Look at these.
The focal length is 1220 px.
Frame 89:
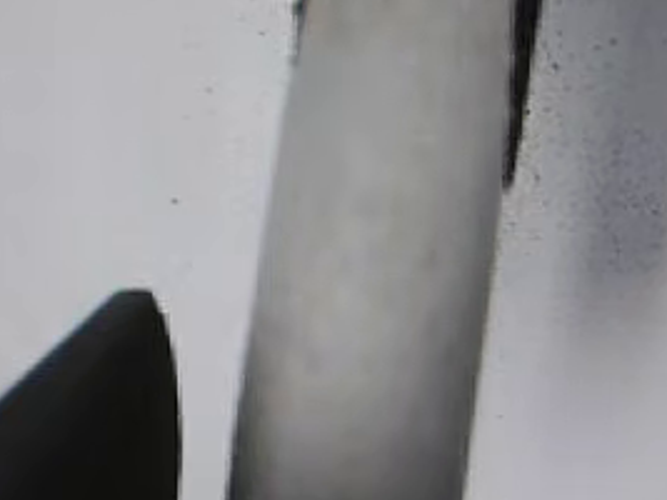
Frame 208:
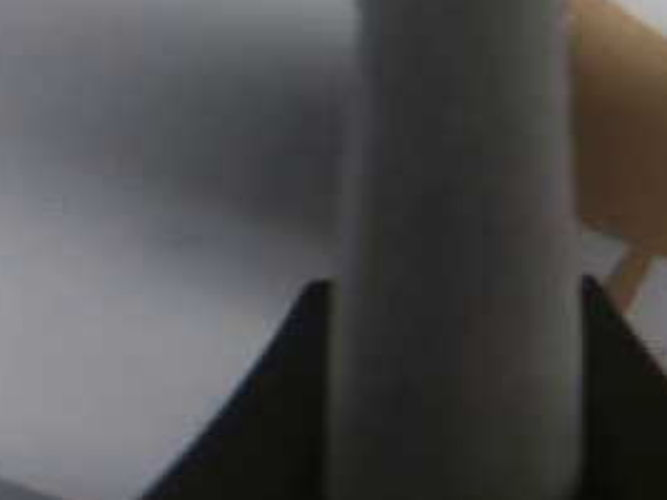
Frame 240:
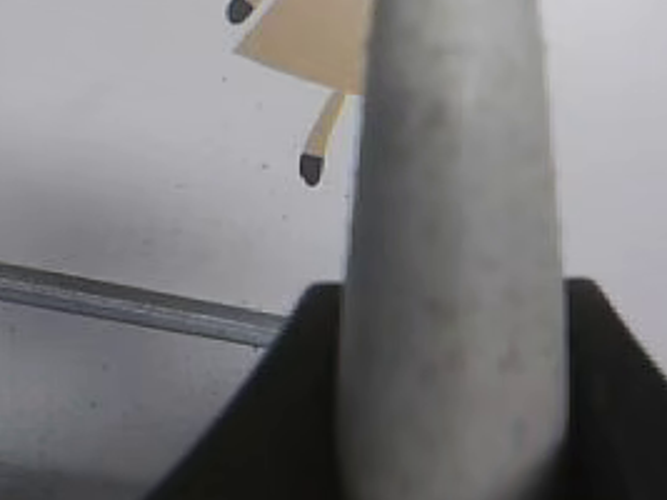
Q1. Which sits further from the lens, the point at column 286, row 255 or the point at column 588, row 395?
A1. The point at column 286, row 255.

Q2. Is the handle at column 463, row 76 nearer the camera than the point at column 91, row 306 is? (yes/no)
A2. Yes.

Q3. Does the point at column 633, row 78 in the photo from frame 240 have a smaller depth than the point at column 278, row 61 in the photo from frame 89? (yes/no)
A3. No.

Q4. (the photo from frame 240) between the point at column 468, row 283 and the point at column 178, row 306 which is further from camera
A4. The point at column 178, row 306.

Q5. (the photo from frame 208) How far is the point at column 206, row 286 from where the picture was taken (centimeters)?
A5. About 14.8 centimeters.

